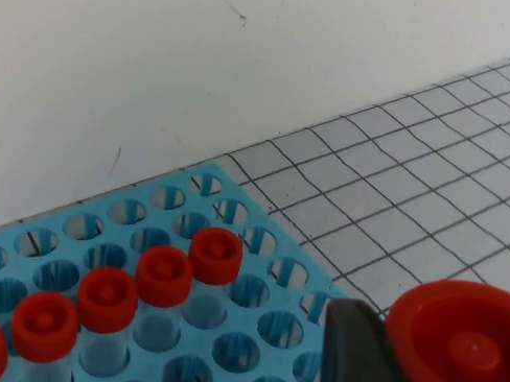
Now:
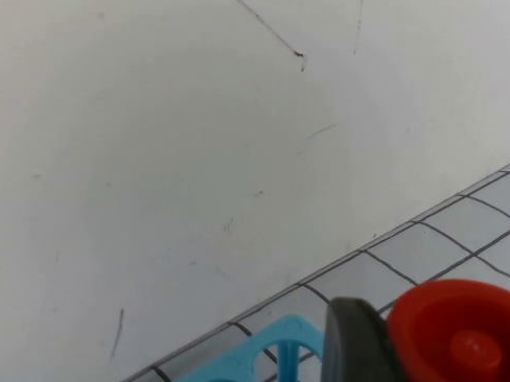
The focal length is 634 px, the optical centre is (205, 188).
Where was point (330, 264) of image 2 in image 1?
[246, 145]
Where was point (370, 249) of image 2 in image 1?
[273, 140]
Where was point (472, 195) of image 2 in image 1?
[348, 117]
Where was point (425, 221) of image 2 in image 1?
[312, 129]
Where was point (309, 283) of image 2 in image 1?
[231, 154]
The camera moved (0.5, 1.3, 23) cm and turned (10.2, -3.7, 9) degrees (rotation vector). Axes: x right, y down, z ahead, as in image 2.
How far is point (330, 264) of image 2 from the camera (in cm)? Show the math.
In image 1: (246, 145)
Lens distortion: small
Corrected for the turn = (246, 145) rotated by (-10.2, 3.7, -9) degrees = (289, 249)
Shift in x = 289 − 330 = -41 px
Pixels from centre = 289 − 205 = 84 px
Depth = (focal length × move right − pixels from centre × move ahead) / shift = (634 × 0.5 − 84 × 23) / (-41) = (317 − 1932) / (-41) = -1615 / (-41) = 39.4 cm
